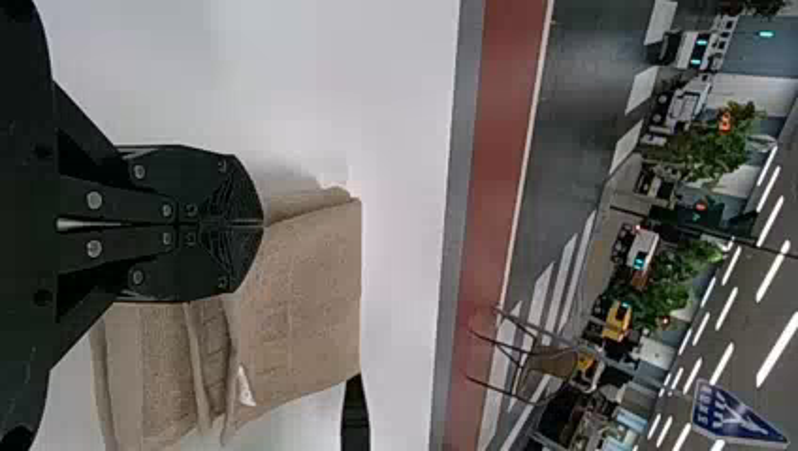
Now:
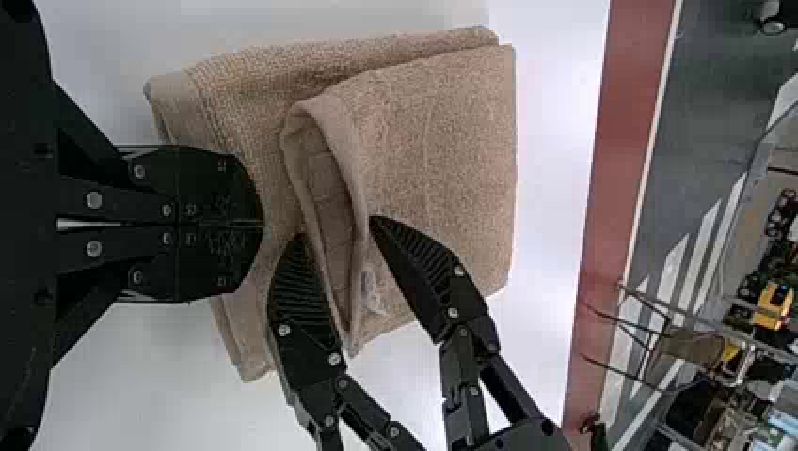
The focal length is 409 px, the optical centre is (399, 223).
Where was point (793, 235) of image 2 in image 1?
[630, 262]
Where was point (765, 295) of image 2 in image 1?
[611, 312]
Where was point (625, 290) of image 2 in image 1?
[502, 314]
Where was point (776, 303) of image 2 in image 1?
[619, 318]
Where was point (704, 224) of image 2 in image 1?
[565, 254]
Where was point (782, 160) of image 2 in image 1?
[620, 201]
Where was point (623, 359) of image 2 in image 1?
[501, 378]
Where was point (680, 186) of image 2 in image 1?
[545, 222]
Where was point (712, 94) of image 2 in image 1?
[567, 146]
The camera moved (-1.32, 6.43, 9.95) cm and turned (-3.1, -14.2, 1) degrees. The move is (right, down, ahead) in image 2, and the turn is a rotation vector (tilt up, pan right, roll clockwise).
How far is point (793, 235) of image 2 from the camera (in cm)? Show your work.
Same point in image 1: (630, 262)
Lens distortion: small
With the camera's turn undone = (630, 262) rotated by (3.1, 14.2, -1) degrees = (789, 239)
Shift in x = 789 - 793 = -4 px, too small to triangulate
Estimated depth ≈ 673.6 cm
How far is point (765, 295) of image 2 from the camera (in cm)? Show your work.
Same point in image 1: (611, 312)
Lens distortion: small
With the camera's turn undone = (611, 312) rotated by (3.1, 14.2, -1) degrees = (760, 298)
Shift in x = 760 - 765 = -5 px, too small to triangulate
Estimated depth ≈ 673.3 cm
